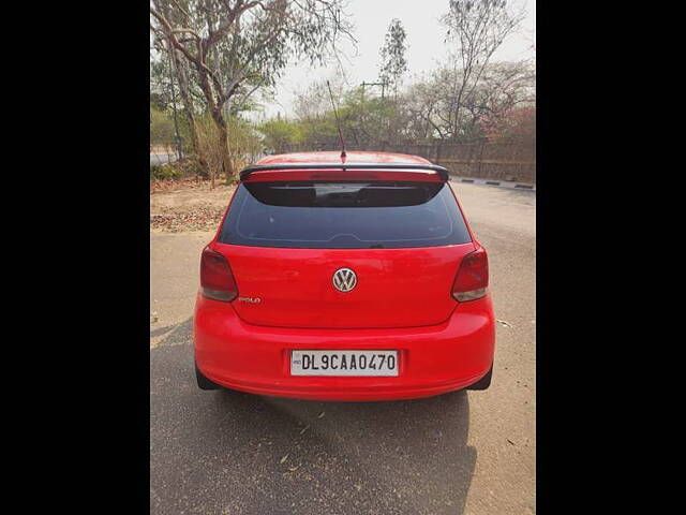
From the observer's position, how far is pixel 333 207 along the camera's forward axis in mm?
1779

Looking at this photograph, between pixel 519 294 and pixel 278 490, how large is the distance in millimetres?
3513

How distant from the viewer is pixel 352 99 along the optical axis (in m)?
30.7

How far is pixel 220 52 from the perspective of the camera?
16328 millimetres

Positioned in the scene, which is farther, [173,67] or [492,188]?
[173,67]

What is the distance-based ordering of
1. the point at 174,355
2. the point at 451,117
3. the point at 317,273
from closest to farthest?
the point at 317,273 → the point at 174,355 → the point at 451,117

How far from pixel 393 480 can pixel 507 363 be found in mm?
1504

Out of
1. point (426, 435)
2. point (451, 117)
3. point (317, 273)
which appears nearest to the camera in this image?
point (317, 273)

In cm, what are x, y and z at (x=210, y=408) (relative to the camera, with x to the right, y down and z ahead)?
(-83, 95, 212)

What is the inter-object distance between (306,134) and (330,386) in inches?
1429

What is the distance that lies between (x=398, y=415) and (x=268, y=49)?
16.8 metres

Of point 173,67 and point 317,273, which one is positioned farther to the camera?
point 173,67

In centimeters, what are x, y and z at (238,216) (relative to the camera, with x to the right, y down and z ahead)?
(-56, -22, 181)

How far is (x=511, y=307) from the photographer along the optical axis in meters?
3.70

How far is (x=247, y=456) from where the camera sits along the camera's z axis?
177 cm

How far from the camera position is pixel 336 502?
4.99 ft

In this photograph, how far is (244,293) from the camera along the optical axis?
166cm

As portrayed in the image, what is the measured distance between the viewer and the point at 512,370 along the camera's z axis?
2578 millimetres

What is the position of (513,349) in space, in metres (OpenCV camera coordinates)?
(1.46, 0.78, 2.87)

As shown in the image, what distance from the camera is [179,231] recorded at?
6.98 metres

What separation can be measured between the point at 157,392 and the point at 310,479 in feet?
4.21

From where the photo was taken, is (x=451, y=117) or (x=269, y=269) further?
(x=451, y=117)

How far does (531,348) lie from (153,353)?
124 inches
